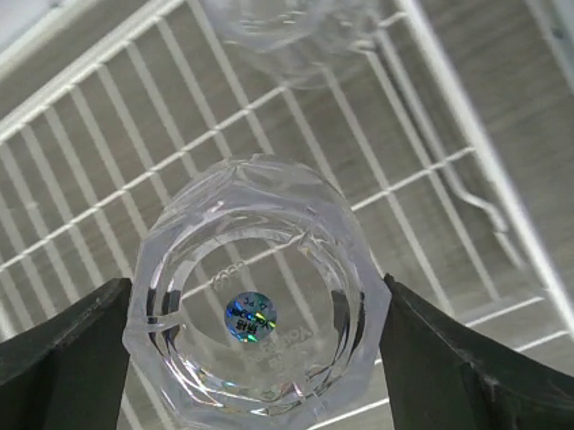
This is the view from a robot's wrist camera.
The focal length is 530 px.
Between the rack at (54, 225) and the tumbler at (250, 307), what's closest to the camera?
the tumbler
Give me the range from the camera to the spot at pixel (428, 271).
about 35.6 centimetres
Please tell me the depth of the spot at pixel (31, 318) as seen from the camera.
about 45.2 centimetres
Which of the spot at pixel (231, 223) and the spot at pixel (449, 122) is at the greater distance from the camera?
the spot at pixel (449, 122)
What's the range from the camera to the spot at pixel (72, 152)?
about 42.1 centimetres
From where this photo was taken, how far away is the spot at pixel (196, 377)?
about 13.3 centimetres
Estimate the distance from the camera to the spot at pixel (334, 389).
about 13.2 centimetres
The tumbler at (250, 307) to the rack at (54, 225), how far?
about 34.8 centimetres
